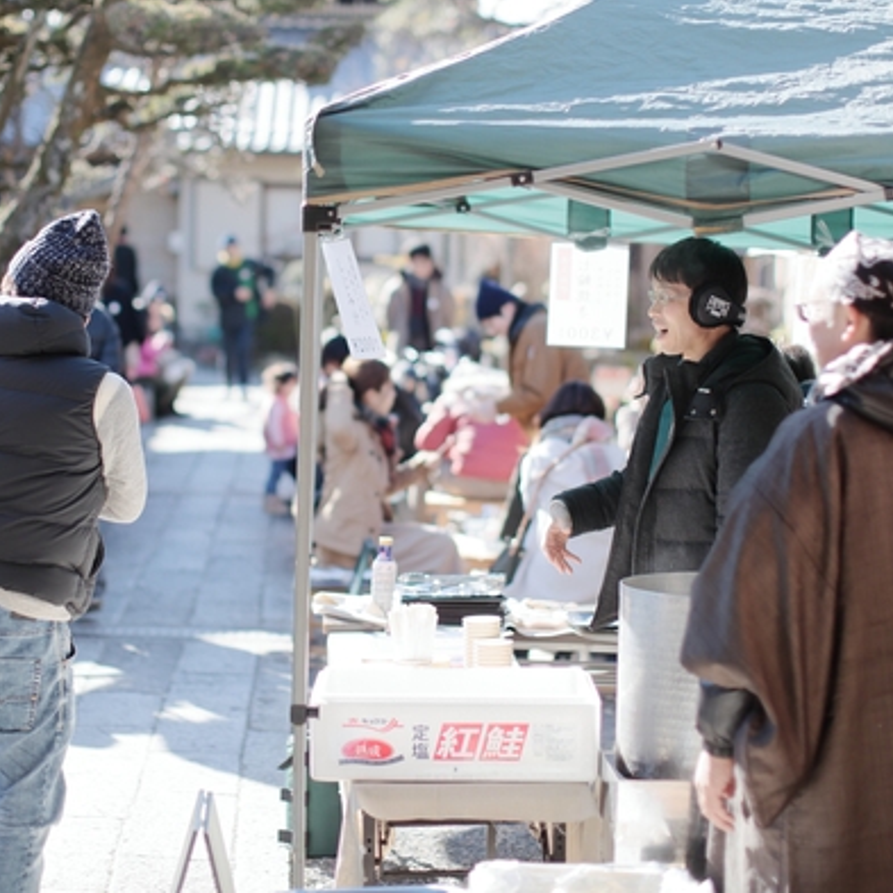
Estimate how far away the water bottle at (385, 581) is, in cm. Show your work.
Opposite edges: (387, 535), (381, 614)
Real size ≈ 24.9 cm
Size in the image = √((387 - 381)² + (614 - 535)²) = 79 px
Focal length ≈ 1590 px
Depth = focal length × real size / size in the image = 1590 × 24.9 / 79 = 501.2 cm
